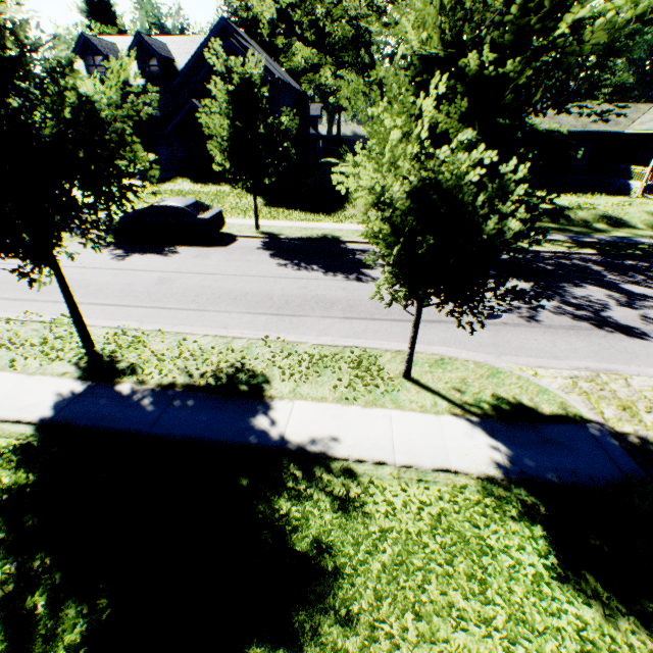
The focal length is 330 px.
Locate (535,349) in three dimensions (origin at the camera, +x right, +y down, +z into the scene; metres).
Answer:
(5.00, 0.55, 7.82)

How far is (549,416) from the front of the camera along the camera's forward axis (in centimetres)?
582

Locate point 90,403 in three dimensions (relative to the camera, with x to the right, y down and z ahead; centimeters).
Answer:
(-428, 140, 591)

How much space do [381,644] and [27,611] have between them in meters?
3.44

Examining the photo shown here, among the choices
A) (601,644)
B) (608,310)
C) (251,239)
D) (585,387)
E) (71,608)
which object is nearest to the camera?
(601,644)

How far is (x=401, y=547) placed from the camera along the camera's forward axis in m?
3.83

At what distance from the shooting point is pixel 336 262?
1296 cm

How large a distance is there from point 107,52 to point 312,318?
3623 cm

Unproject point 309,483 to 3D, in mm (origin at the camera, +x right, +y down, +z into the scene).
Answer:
(-240, 2235, 4660)

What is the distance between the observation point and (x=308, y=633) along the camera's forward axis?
3141 mm

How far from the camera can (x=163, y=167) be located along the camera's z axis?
32.6m

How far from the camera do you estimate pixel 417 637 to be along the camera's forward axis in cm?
311

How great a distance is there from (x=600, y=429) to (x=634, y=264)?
11950 millimetres

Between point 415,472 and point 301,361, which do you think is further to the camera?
point 301,361

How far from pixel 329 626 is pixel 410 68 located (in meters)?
6.40

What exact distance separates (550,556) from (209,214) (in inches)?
615

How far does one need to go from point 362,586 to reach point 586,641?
215 cm

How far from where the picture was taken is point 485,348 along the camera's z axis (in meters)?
7.82

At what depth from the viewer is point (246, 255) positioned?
13.5m

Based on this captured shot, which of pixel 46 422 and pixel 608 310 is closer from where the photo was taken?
pixel 46 422

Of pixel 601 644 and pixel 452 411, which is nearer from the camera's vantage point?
pixel 601 644

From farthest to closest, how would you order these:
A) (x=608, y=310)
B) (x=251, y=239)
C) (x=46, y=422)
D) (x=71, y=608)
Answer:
1. (x=251, y=239)
2. (x=608, y=310)
3. (x=46, y=422)
4. (x=71, y=608)

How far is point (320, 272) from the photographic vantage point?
12.0 metres
